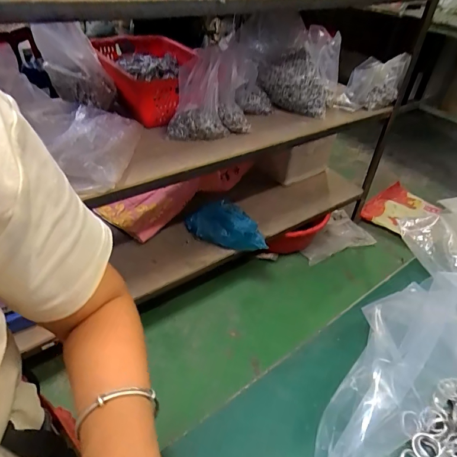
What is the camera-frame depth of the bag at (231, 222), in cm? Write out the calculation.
Edges: (186, 218), (268, 247)
True size parallel to the image plane ≈ 31.0 cm
Size in pixels = sqrt((268 - 186)^2 + (247 - 218)^2) = 87 px
Focal length ≈ 350 px
Depth = focal length * true size / size in pixels = 350 * 31.0 / 87 = 124.7 cm
